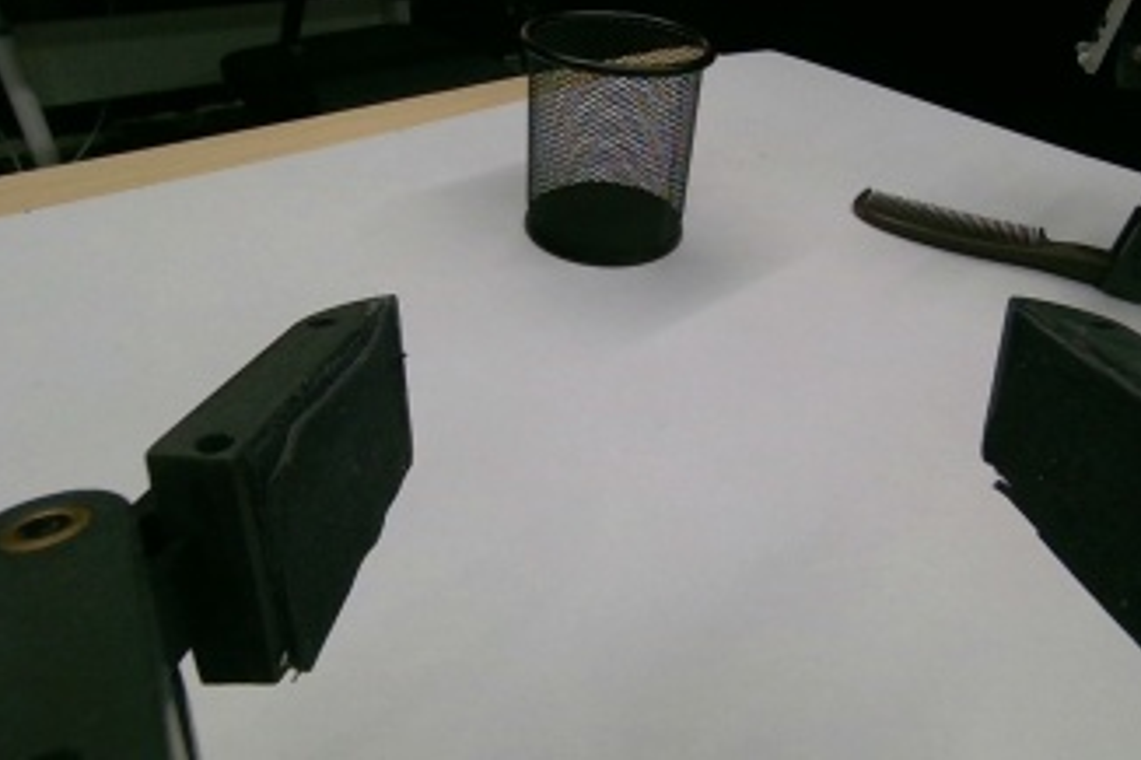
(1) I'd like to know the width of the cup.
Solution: I'd estimate 7.5 cm.
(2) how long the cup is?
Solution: Around 12.6 cm long.
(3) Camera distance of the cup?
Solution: Depth: 33.1 cm.
